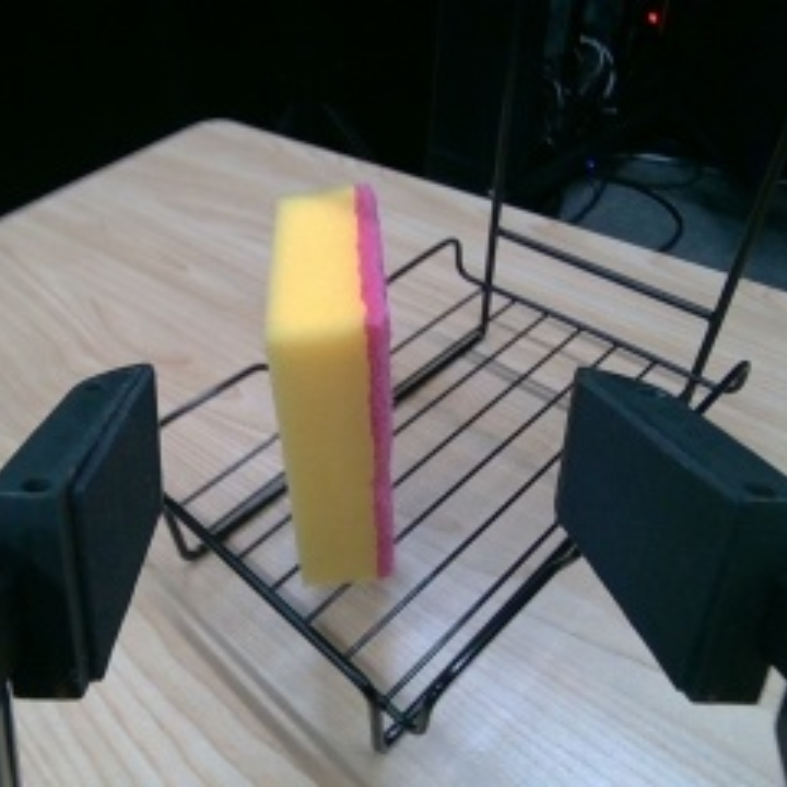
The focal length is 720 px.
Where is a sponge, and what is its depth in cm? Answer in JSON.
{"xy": [326, 300], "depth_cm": 16.9}
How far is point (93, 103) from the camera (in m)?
0.995
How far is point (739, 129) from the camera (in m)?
1.401
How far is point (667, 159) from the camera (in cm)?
178.5
